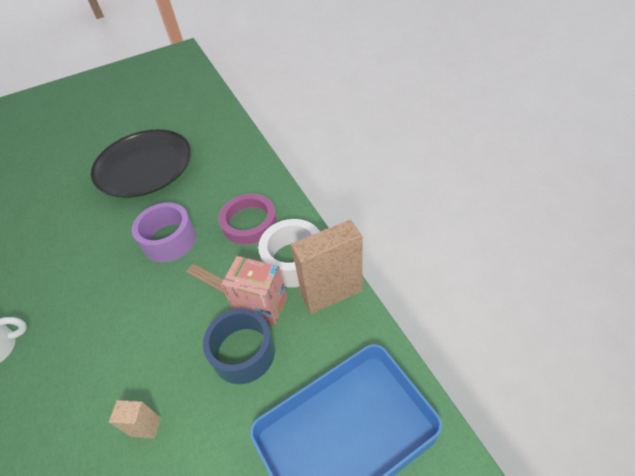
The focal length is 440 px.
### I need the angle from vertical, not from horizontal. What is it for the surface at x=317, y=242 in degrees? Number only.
90

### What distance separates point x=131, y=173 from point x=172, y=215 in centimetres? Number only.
19.0

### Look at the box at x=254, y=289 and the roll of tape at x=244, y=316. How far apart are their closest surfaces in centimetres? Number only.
0.9

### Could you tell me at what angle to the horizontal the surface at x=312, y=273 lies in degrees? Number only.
90

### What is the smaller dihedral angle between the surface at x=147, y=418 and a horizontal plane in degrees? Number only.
90

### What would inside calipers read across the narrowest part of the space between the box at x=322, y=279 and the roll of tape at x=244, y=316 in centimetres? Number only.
6.7

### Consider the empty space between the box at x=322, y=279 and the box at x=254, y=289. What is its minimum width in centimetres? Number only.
2.4

